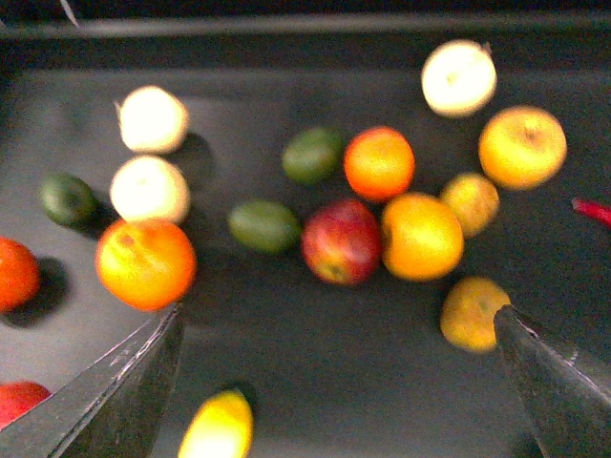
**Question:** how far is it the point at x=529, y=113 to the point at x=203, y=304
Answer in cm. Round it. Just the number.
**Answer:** 42

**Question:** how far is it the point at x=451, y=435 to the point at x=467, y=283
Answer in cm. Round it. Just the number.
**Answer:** 14

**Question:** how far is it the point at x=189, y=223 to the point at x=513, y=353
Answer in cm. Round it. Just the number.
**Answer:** 43

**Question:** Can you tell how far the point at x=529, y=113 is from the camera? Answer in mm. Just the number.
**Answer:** 423

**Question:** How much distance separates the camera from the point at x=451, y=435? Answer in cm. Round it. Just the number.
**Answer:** 34

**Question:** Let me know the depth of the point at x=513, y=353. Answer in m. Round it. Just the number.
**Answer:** 0.09

